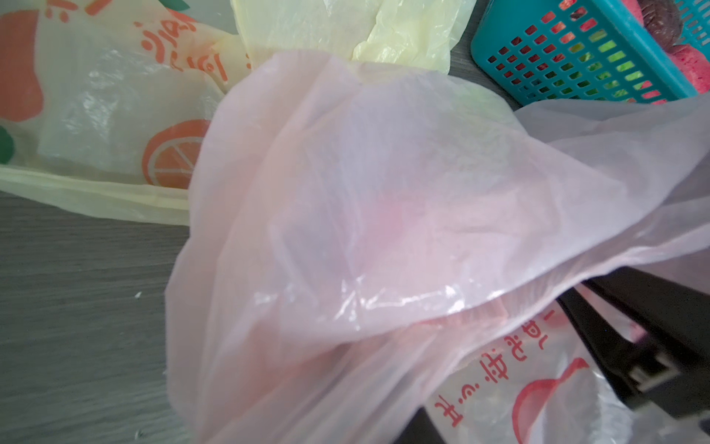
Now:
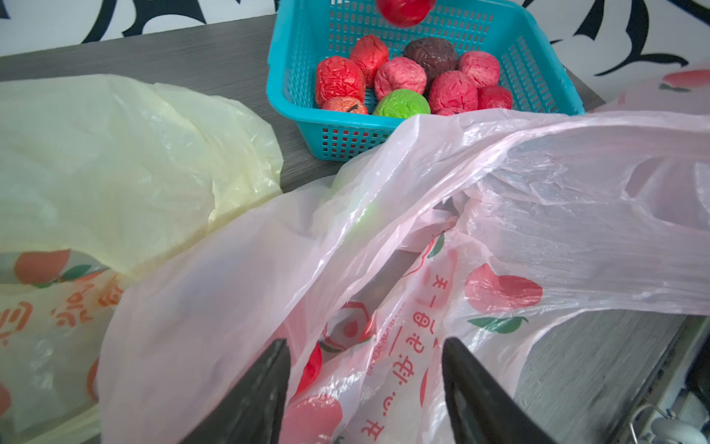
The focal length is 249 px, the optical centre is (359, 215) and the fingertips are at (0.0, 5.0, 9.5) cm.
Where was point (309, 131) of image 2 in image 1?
[513, 10]
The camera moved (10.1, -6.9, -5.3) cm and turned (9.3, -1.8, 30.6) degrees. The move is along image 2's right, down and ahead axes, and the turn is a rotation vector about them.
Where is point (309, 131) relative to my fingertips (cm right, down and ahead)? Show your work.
In image 1: (513, 10)
Lens distortion: small
Without the rotation = (513, 10) rotated by (-9.3, 1.8, -30.6) degrees = (401, 23)
Disparity in y = 23 - 131 = -108 px
Pixels from centre = 23 - 215 = -192 px
Depth = (focal length * move down - pixels from centre * move ahead) / disparity = (249 * (-6.9) - (-192) * (-5.3)) / (-108) = (-1718.1 - 1017.6) / (-108) = -2735.7 / (-108) = 25.3 cm
Right of the camera: about -5.1 cm
Down from the camera: about -8.0 cm
From the fingertips = (right, down, depth) - fingertips = (-5.1, -8.0, 25.3) - (0.0, 5.0, 9.5) = (-5.1, -13.0, 15.8) cm
Between the fingers? no
